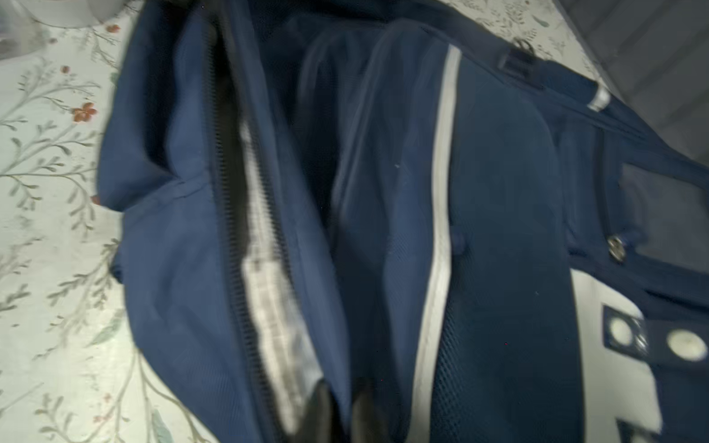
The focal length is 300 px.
camera to the surface at [587, 31] longer than camera to the surface at [624, 406]? -> Yes.
How far is the surface at [208, 237] to the surface at [649, 139]? Round it. -> 40 cm.
What's the z-distance of the surface at [649, 139] from the camera? Round it. -> 30 cm.
